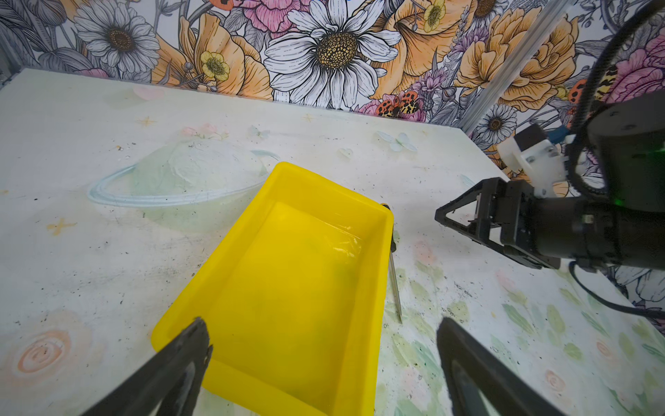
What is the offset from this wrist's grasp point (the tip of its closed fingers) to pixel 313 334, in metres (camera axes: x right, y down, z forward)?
(-0.012, 0.094, 0.177)

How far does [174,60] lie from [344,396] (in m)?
0.64

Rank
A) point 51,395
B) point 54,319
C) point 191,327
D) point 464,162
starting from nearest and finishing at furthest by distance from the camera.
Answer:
1. point 191,327
2. point 51,395
3. point 54,319
4. point 464,162

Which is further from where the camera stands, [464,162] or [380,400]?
[464,162]

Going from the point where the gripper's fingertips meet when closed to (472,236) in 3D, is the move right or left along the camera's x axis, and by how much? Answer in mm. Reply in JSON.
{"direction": "right", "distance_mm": 162}

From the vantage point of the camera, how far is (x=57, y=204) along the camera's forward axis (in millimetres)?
285

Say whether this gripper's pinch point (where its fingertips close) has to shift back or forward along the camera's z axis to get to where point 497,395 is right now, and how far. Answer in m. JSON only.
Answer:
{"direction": "back", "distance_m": 0.029}

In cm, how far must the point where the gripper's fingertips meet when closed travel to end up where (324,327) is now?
20.7

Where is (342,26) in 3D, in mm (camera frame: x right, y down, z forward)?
(40, -373, 534)

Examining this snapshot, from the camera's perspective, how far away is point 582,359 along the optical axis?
359 mm

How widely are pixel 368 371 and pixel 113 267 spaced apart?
286 mm

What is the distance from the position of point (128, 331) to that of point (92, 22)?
0.53 m

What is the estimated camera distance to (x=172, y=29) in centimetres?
46.6

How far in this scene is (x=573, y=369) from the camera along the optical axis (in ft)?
1.13

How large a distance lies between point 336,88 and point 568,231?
56.3 centimetres

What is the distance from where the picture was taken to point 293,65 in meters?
0.57

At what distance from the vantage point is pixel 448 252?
42.2cm

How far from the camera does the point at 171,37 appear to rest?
0.47 metres

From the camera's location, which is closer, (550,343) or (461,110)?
(550,343)

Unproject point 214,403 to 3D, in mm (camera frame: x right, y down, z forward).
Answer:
(-100, 172, 213)

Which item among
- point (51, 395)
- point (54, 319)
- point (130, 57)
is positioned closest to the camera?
point (51, 395)

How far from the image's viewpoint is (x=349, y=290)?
1.045ft

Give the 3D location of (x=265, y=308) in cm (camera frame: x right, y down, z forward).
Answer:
(-6.9, 11.7, 27.3)

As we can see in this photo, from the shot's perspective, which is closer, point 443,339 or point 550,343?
point 443,339

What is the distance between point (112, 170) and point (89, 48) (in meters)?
0.31

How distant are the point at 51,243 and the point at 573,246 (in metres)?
0.53

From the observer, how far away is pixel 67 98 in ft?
1.31
